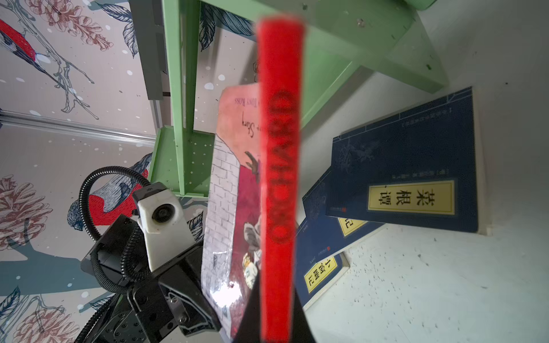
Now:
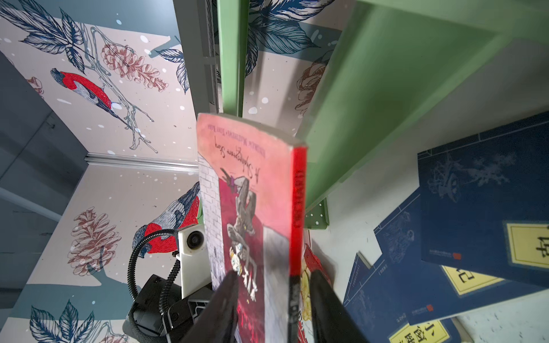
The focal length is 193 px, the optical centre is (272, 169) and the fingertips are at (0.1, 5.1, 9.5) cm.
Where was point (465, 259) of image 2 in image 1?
[347, 211]
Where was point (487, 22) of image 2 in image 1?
[344, 52]
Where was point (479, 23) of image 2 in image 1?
[338, 51]
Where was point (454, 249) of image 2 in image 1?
[343, 205]
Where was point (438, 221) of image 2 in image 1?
[337, 187]
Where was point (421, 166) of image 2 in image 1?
[334, 148]
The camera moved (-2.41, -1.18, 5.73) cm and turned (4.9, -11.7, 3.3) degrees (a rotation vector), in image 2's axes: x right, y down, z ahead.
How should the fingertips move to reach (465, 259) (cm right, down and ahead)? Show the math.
Match in image 1: (347, 211)
Lens distortion: small
Without the rotation = (347, 211) rotated by (-4.9, 11.7, -3.3) degrees = (403, 228)
Disparity in x = 403 − 465 = -62 px
Pixels from centre = 403 − 272 = 131 px
Depth = (focal length × move right − pixels from centre × move ahead) / disparity = (193 × (-2.41) − 131 × 5.73) / (-62) = (-465.13 − 750.63) / (-62) = -1215.76 / (-62) = 19.6 cm
Right of the camera ≈ 19.6 cm
Down from the camera ≈ 8.7 cm
From the fingertips = (right, down, depth) − fingertips = (19.6, 8.7, 19.6) − (0.1, 5.1, 9.5) = (19.5, 3.6, 10.1) cm
Is that point where the fingertips would close? no
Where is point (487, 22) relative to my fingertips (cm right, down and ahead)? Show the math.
Match in image 1: (344, 52)
Lens distortion: small
Without the rotation = (344, 52) rotated by (-4.9, 11.7, -3.3) degrees = (381, 58)
Disparity in x = 381 − 487 = -106 px
Pixels from centre = 381 − 272 = 109 px
Depth = (focal length × move right − pixels from centre × move ahead) / disparity = (193 × (-2.41) − 109 × 5.73) / (-106) = (-465.13 − 624.57) / (-106) = -1089.7 / (-106) = 10.3 cm
Right of the camera ≈ 11.5 cm
Down from the camera ≈ -7.4 cm
From the fingertips = (right, down, depth) − fingertips = (11.5, -7.4, 10.3) − (0.1, 5.1, 9.5) = (11.4, -12.5, 0.8) cm
Is that point where the fingertips would close? no
